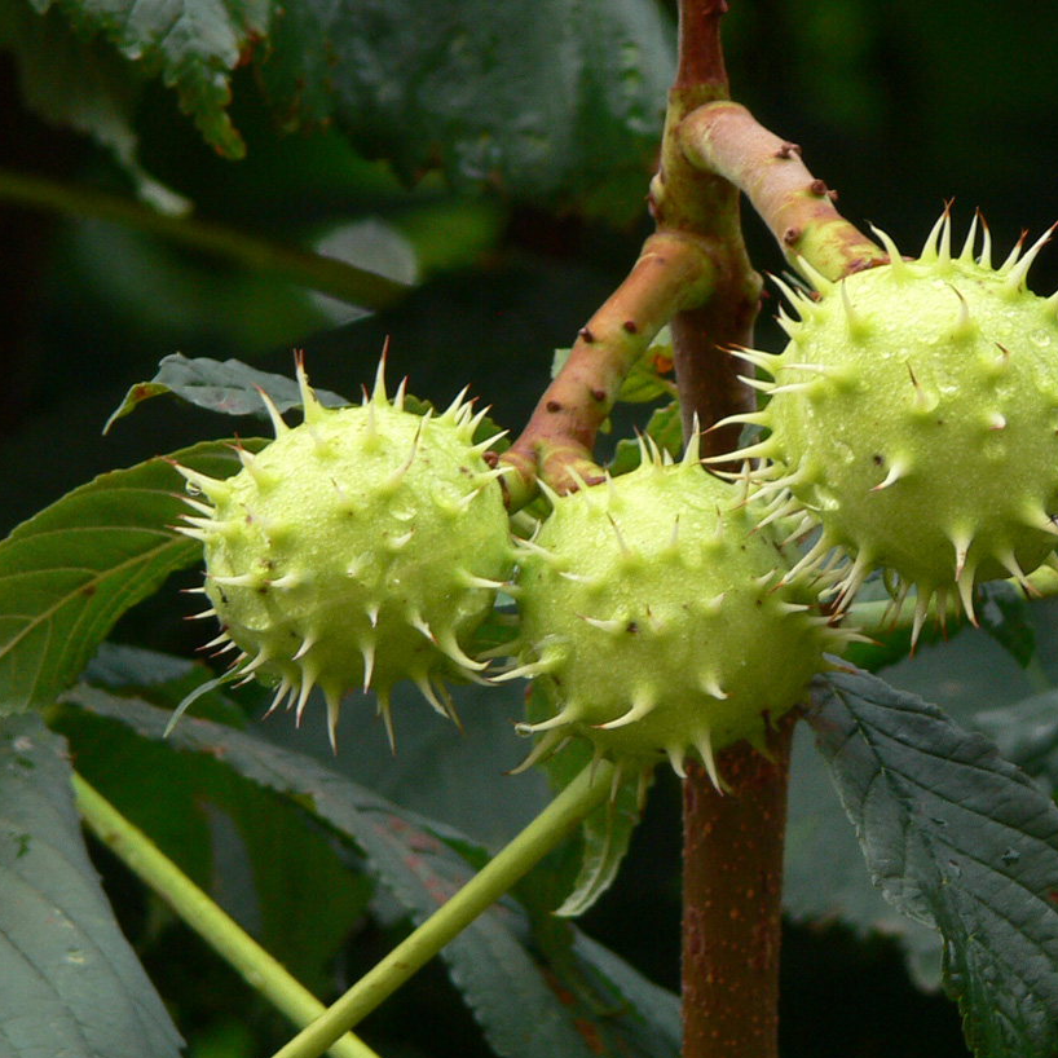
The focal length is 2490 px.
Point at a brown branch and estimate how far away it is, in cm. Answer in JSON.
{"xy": [603, 366], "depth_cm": 35.7}
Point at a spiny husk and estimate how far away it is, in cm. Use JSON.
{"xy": [940, 421], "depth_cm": 31.7}
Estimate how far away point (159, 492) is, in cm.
39.2
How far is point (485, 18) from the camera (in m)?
0.53
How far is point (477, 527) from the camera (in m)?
0.34
